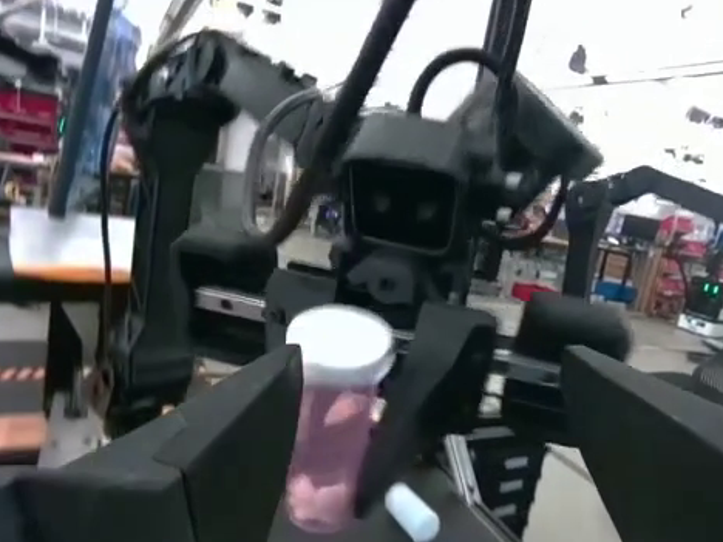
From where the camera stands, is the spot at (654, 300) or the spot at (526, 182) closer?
The spot at (526, 182).

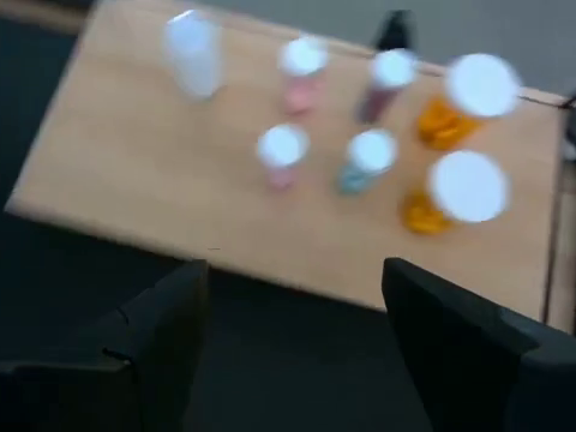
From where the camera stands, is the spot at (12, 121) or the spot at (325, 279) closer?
The spot at (325, 279).

